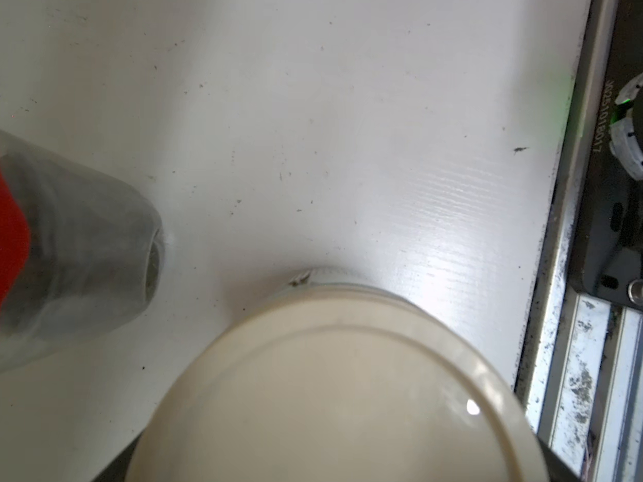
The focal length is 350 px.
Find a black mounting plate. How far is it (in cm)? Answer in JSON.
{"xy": [635, 55], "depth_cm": 20.3}
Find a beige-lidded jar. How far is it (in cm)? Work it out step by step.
Position in the image: (335, 434)
Opposite edges: (158, 405), (520, 405)
Size in the image = 520 − 158 = 362 px
Real size ≈ 7.0 cm
Distance = focal length × real size ÷ size in the image = 350 × 7.0 ÷ 362 = 6.8 cm
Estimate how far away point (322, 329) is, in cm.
6.7
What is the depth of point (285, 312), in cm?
6.7
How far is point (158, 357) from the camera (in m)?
0.180
